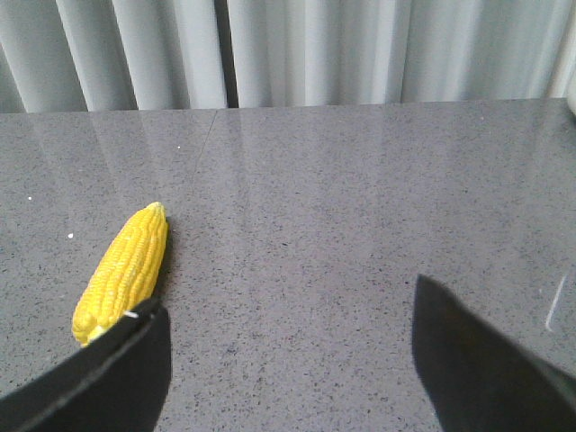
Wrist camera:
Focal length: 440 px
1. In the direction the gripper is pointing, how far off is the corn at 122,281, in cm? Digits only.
21.1
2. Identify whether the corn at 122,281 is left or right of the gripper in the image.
left
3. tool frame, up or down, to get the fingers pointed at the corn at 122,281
down
